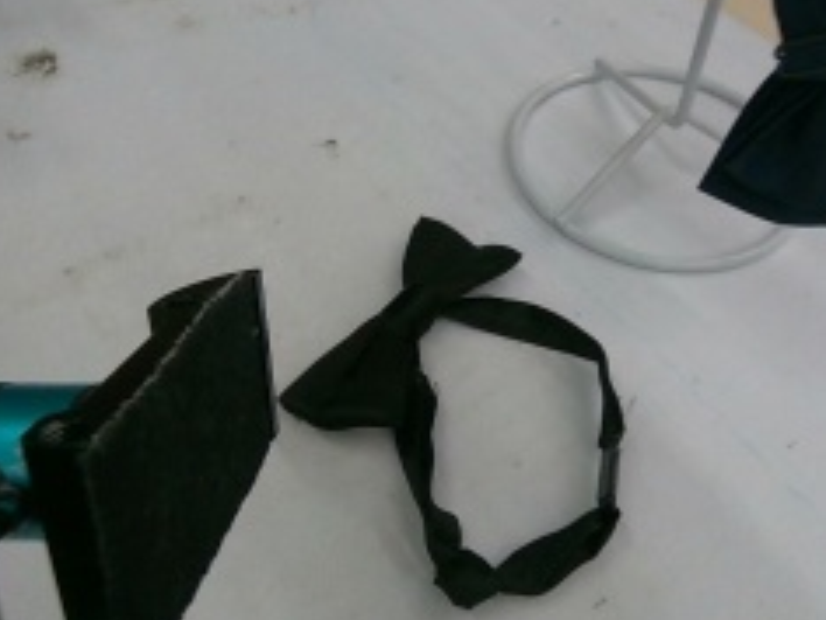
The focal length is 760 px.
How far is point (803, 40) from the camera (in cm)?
18.2
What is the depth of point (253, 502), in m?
0.233
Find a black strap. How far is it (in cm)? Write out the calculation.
Pixel: (365, 387)
Edges: (381, 316), (597, 550)
Apparent span = √((597 - 381)² + (550 - 316)²) = 318 px
Real span ≈ 10.2 cm
Depth = focal length × real span / apparent span = 760 × 10.2 / 318 = 24.4 cm
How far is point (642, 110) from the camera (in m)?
0.376
